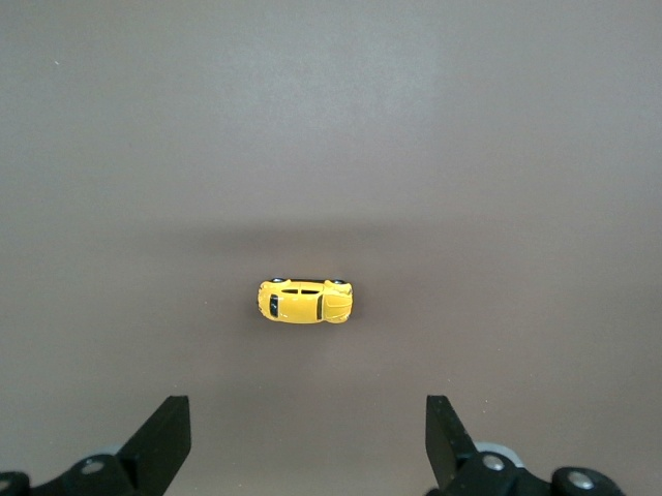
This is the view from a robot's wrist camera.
- the car separation from fingertips: 25 cm
